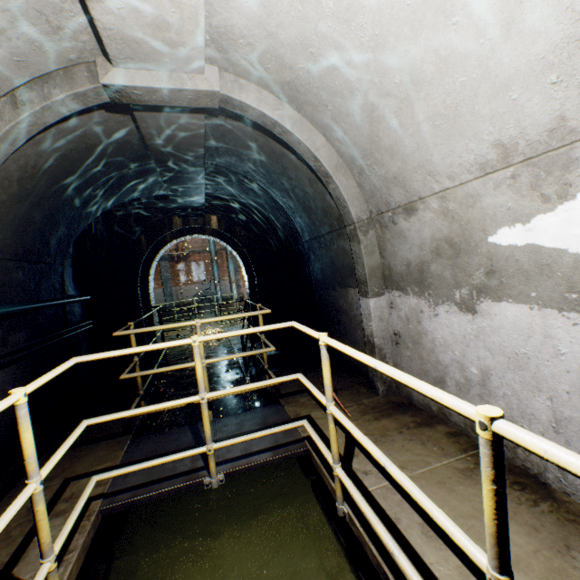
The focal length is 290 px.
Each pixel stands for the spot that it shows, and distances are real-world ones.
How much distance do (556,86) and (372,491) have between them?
110 inches

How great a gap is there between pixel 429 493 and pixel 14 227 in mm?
5191

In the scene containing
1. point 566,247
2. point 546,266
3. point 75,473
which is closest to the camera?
point 566,247

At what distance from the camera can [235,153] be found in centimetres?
479

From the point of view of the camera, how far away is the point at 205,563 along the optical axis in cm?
280

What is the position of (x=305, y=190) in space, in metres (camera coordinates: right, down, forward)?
(0.25, -1.57, 4.59)

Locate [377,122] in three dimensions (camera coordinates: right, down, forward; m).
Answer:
(0.80, -1.52, 2.64)

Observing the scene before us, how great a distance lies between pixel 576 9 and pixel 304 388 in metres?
4.09

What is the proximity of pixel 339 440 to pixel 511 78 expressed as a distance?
121 inches

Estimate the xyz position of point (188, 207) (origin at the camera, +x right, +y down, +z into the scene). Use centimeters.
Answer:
(-283, -230, 812)

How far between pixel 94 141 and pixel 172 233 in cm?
584

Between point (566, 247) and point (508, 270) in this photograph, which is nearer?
point (566, 247)

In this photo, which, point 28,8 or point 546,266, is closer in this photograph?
point 546,266

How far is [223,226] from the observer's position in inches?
386

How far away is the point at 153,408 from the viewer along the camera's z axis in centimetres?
239

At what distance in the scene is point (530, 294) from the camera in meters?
2.00

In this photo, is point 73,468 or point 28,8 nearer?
point 28,8

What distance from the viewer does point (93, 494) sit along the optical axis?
98.1 inches

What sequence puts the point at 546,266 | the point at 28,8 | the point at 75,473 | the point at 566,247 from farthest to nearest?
the point at 75,473
the point at 28,8
the point at 546,266
the point at 566,247

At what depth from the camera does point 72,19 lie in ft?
7.34

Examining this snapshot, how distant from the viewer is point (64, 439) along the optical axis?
3482 mm

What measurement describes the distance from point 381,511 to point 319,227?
3.92m

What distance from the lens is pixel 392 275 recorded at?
3.41 metres
